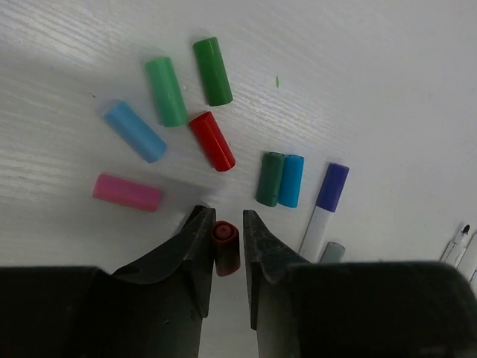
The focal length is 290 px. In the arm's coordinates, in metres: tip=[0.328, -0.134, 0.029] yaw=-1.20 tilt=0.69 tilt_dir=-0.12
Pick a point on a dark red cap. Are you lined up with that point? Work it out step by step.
Dark red cap: pixel (225, 250)
Spot straight below the gripper: (218, 202)
Error right in the picture ≈ -0.008 m, ignoring height (the point only appears right of the landing spot because of the viewpoint)
Error up in the picture ≈ -0.011 m
Picture right, in the arm's axes = (cos(yaw), sin(yaw)) = (cos(-1.20), sin(-1.20)) = (0.362, -0.932)
Picture up, in the arm's axes = (-sin(yaw), cos(yaw)) = (0.932, 0.362)
Move = error right · picture right + error up · picture up = -0.008 · (0.362, -0.932) + (-0.011) · (0.932, 0.362) = (-0.013, 0.003) m
New position = tip + move = (0.328, -0.134) + (-0.013, 0.003) = (0.315, -0.131) m
Distance to move = √((-0.013)² + 0.003²) = 0.013 m
Lined up (within 0.02 m)? 0.013 < 0.02, so yes
